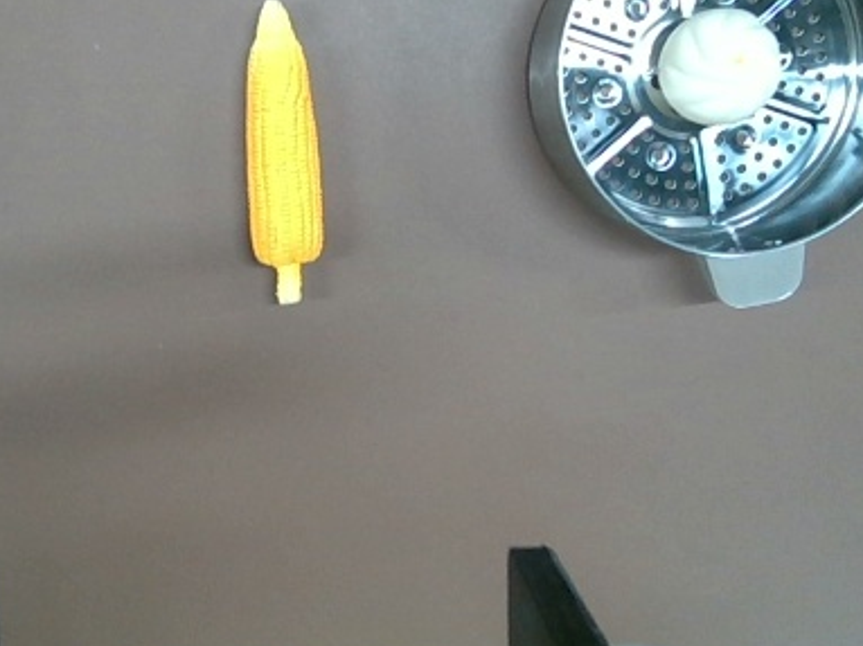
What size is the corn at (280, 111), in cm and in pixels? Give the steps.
Physical size ≈ 20.6 cm
Opposite edges: (275, 0), (290, 301)
Size in the image = sqrt((290 - 275)^2 + (301 - 0)^2) = 301 px
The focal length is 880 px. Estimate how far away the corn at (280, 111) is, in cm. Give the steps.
Distance from the camera = focal length * physical size / size in the image = 880 * 20.6 / 301 = 60.2 cm
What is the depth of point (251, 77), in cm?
58.6
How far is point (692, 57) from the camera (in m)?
0.57
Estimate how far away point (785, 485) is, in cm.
66.0
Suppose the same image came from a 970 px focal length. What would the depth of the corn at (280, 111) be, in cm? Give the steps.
Distance from the camera = focal length * physical size / size in the image = 970 * 20.6 / 301 = 66.4 cm
